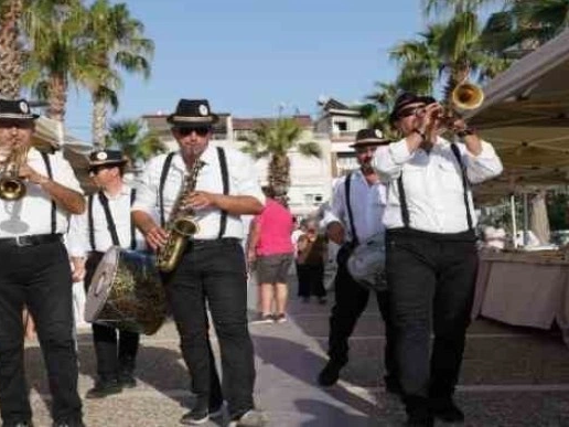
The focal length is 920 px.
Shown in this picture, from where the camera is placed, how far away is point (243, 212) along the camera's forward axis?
5.08 metres

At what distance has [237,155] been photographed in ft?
17.4

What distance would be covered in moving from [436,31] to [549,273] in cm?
2148

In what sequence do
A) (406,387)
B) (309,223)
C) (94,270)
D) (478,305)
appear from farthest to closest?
1. (309,223)
2. (478,305)
3. (94,270)
4. (406,387)

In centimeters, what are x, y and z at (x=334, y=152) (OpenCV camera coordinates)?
(358, -433, 6614)

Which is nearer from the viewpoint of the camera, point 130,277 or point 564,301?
point 130,277

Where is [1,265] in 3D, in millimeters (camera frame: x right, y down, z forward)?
(-1504, 276, 4857)

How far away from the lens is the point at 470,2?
2160 cm

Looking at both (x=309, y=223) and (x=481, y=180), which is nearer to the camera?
(x=481, y=180)

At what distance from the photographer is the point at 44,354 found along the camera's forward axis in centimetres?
506

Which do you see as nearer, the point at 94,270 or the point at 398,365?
the point at 398,365

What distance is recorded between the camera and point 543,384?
642cm

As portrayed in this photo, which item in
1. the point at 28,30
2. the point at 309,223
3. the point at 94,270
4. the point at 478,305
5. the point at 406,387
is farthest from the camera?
the point at 28,30

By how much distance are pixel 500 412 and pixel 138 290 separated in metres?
2.30

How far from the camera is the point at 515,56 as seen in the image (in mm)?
17708

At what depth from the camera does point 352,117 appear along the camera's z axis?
6487cm

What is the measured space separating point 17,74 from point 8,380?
1637 cm

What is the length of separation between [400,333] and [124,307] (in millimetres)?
1811

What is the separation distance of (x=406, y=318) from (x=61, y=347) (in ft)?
6.16

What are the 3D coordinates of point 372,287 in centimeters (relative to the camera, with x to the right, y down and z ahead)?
(56, 47, 589)

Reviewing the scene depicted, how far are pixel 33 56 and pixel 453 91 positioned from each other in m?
20.1

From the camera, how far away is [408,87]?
29874mm

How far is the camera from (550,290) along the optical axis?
350 inches
